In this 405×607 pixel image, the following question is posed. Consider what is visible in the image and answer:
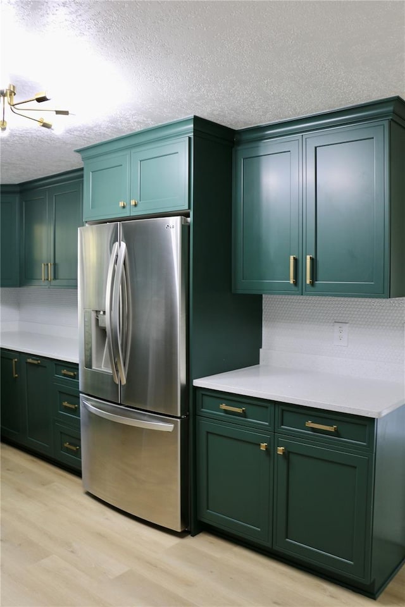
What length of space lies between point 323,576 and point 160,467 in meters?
1.03

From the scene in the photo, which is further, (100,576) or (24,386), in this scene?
(24,386)

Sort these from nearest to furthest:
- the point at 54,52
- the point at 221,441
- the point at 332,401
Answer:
the point at 54,52 → the point at 332,401 → the point at 221,441

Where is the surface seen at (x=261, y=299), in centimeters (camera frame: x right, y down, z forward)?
(40, -3, 345)

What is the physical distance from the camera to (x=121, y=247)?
3.09 metres

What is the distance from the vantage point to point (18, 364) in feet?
14.0

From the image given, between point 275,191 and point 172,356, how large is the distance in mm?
1112

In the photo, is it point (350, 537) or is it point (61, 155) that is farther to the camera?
point (61, 155)

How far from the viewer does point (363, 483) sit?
233cm

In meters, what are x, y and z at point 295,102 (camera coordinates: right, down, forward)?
(0.46, -1.00, 2.57)

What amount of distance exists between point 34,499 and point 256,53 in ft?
9.79

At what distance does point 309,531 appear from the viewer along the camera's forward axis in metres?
2.51

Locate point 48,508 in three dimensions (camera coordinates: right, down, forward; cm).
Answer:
(-98, 131, 329)

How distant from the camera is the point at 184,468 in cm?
295

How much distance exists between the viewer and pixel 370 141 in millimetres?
2594

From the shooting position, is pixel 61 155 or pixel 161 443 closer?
pixel 161 443

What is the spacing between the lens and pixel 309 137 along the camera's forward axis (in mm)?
2803

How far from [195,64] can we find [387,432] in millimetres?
1856

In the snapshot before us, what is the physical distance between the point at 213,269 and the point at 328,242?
2.24 feet

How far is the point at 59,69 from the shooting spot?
2213 mm

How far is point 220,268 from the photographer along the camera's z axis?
3.09 m

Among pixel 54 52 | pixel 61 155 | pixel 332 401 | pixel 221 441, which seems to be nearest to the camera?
pixel 54 52

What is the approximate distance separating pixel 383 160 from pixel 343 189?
0.24m
